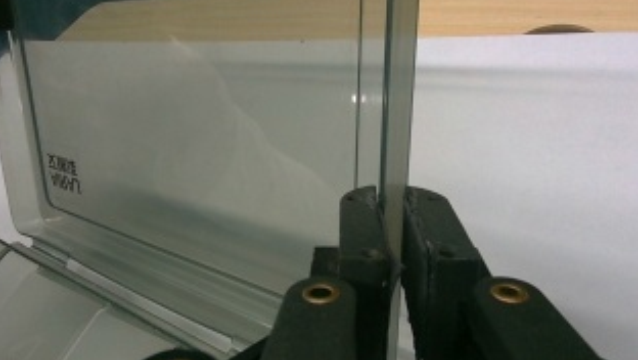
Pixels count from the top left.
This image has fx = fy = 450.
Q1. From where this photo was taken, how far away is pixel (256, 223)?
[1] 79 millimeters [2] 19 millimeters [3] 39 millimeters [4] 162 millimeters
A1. 4

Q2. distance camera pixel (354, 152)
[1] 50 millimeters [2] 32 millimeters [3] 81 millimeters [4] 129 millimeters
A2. 4

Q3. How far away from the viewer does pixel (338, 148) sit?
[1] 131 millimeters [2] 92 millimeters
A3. 1

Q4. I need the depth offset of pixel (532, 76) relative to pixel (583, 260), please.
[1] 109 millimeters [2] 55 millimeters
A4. 2

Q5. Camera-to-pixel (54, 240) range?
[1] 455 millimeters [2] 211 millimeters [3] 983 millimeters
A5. 2

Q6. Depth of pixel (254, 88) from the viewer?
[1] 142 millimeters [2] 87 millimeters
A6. 1

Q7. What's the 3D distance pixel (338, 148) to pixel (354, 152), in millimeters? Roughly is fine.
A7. 5 millimeters

